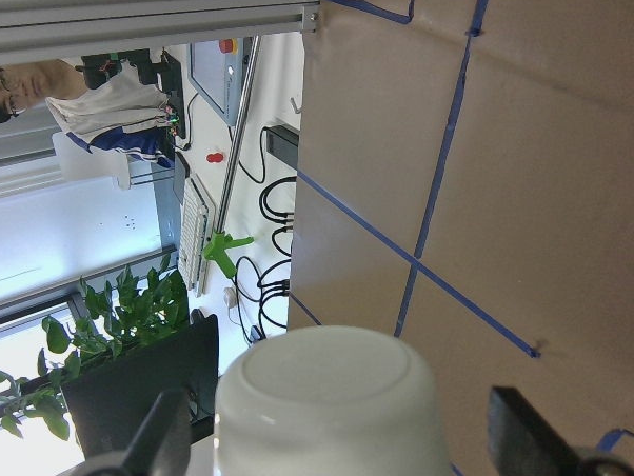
fingertip move to the white plastic cup: left by 0 centimeters / up by 2 centimeters / back by 4 centimeters
